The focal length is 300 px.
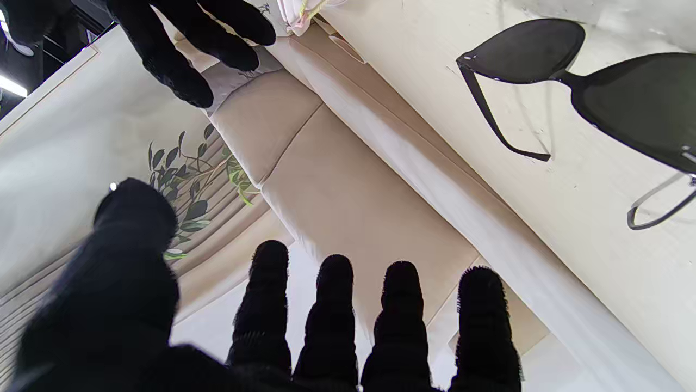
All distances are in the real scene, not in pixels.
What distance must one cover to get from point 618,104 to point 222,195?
61.9cm

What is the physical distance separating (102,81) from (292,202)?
58.1 cm

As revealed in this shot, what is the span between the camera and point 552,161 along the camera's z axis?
11.22 inches

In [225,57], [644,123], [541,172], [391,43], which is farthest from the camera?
[391,43]

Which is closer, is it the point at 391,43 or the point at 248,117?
the point at 391,43

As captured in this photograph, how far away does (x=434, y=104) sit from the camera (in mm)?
434

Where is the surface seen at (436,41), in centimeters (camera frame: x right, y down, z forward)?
(11.4, -17.8, 32.7)

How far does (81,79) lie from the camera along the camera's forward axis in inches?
27.31

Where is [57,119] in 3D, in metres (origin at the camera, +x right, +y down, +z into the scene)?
(-0.648, -0.193, 0.688)

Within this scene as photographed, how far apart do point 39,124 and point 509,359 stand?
97.0 cm

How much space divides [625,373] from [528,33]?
43.3 cm

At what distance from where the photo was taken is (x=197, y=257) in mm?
607

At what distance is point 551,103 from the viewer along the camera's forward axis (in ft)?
0.767

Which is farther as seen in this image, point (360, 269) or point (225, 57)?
point (360, 269)

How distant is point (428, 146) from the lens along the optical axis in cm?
49.0

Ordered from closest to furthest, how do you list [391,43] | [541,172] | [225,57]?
[225,57] < [541,172] < [391,43]

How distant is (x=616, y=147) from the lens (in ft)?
0.674

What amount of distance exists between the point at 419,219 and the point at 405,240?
4.1 centimetres

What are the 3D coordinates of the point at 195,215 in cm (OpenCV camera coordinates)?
(-29.4, 2.9, 63.2)

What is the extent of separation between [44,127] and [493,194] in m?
0.959

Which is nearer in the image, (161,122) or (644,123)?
(644,123)

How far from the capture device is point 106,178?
2.240 ft

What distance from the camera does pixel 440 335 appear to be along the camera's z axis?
0.429 meters
